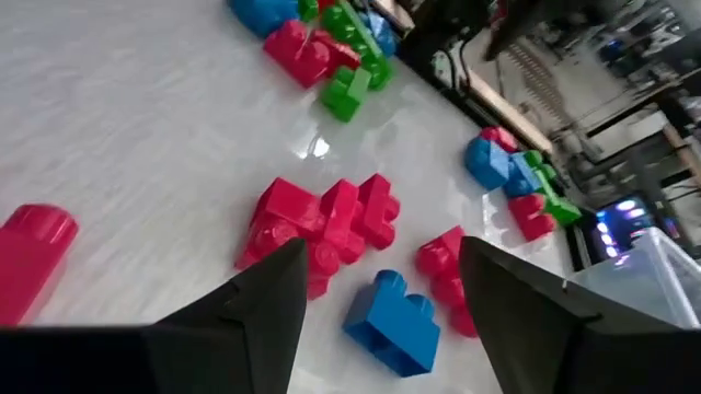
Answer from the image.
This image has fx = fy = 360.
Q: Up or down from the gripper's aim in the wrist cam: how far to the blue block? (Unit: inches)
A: 4.5 inches down
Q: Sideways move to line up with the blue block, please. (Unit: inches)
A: 0.9 inches to the right
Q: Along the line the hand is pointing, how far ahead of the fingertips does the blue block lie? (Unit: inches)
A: 4.5 inches
